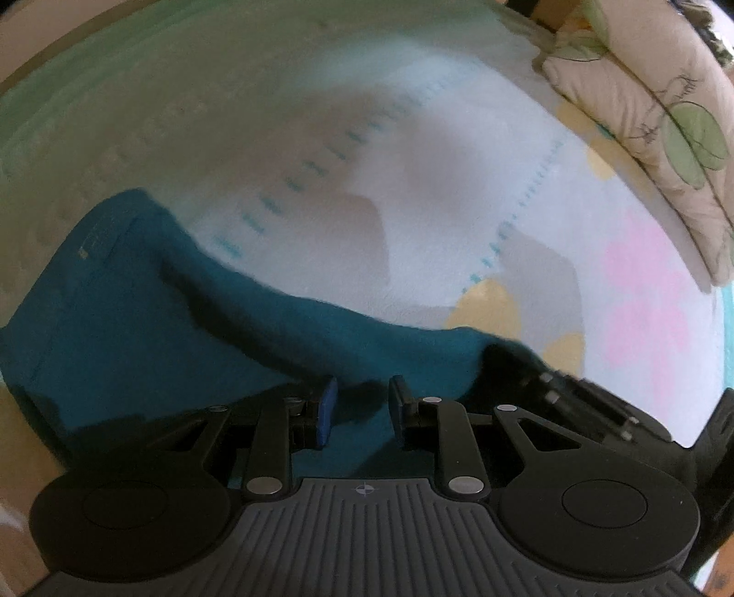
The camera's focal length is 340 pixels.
distance from camera to the bedspread at (413, 138)? 11.3 inches
Tell me the distance from the camera to the spot at (388, 142). 10.9 inches
Which is farther away in this picture, the spot at (209, 52) or the spot at (303, 436)? the spot at (209, 52)
The spot at (137, 235) is less than 2 inches from camera, true? no
Work out how far the spot at (114, 321) is from the camera's viewpoint. 5.5 inches
whether the spot at (141, 174) is farther from the viewer than the spot at (378, 42) no
